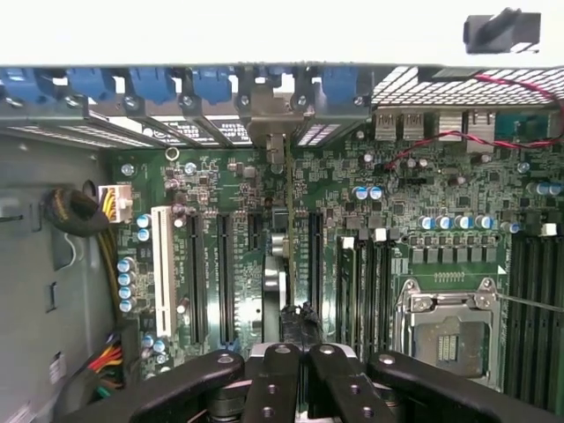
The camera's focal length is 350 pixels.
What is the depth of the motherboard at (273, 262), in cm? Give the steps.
True size ~ 30.3 cm
Opposite edges: (119, 262), (557, 262)
Size in pixels = 557 - 119 = 438 px
Distance = focal length * true size / size in pixels = 350 * 30.3 / 438 = 24.2 cm
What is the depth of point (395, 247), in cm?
23.9
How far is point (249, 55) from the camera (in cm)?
8.2
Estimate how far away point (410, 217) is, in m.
0.24
